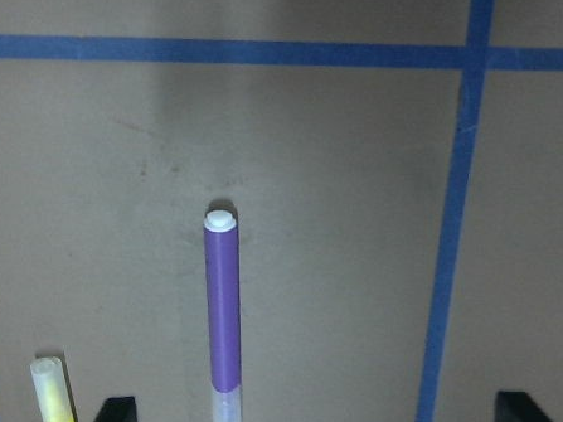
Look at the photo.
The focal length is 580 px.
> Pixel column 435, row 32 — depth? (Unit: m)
Roughly 0.235 meters from the viewpoint.
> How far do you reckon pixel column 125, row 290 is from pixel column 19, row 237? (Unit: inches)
2.1 inches or so.
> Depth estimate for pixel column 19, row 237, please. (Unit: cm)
Pixel column 19, row 237 sits about 26.3 centimeters away.
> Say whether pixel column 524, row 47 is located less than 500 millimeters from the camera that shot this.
yes
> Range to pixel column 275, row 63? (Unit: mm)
It's about 237 millimeters away.
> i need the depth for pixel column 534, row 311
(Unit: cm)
About 29.4 centimeters from the camera.
